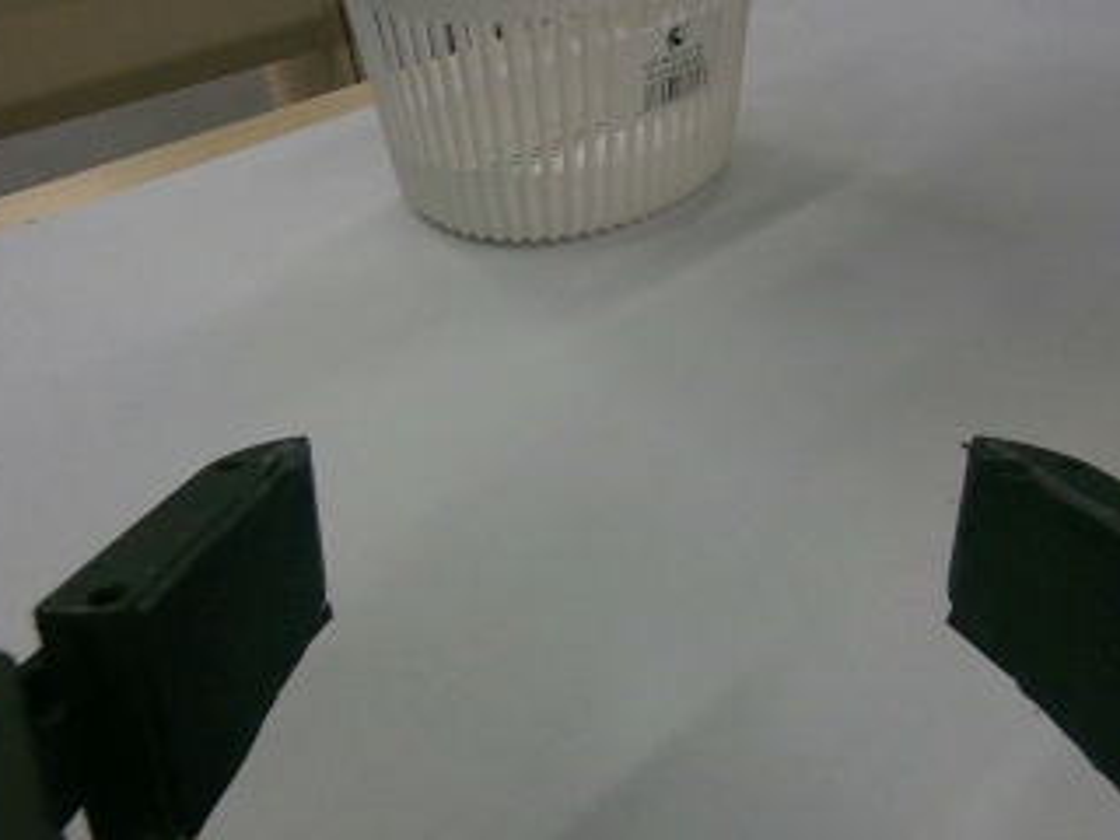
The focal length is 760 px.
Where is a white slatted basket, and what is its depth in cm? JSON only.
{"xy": [554, 99], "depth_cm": 25.8}
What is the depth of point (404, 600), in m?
0.186
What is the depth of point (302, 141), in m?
0.387
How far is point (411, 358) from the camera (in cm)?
25.5
